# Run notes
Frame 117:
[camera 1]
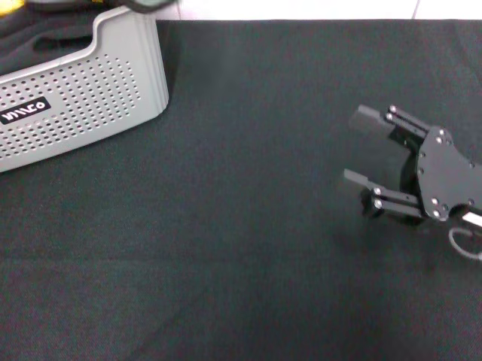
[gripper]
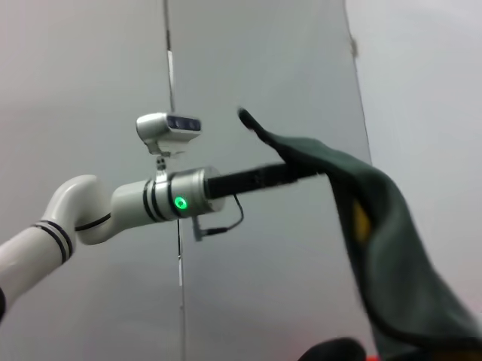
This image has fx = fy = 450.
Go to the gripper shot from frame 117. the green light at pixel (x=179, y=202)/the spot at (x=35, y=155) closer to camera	the green light at pixel (x=179, y=202)
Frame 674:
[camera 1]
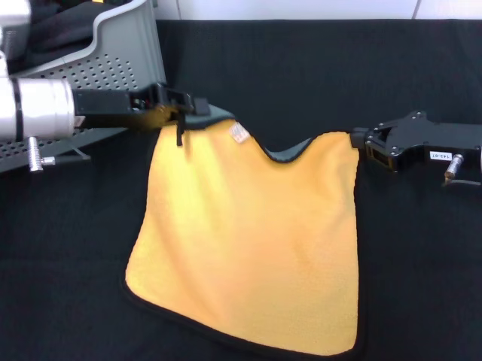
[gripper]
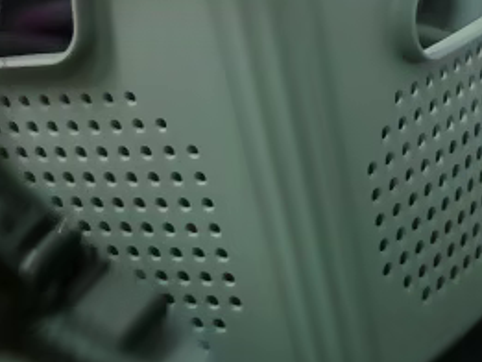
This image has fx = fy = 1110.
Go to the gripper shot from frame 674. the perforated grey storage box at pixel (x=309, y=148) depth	39.2 centimeters
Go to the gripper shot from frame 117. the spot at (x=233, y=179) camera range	51.4 centimeters
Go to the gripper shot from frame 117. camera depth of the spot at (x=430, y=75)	78.6 centimeters
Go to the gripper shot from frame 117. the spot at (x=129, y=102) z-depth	82.2 centimeters
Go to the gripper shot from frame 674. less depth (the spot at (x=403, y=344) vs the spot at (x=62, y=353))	the spot at (x=62, y=353)
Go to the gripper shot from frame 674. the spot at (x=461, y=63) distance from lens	44.4 centimeters
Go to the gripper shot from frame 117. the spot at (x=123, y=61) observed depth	84.2 centimeters
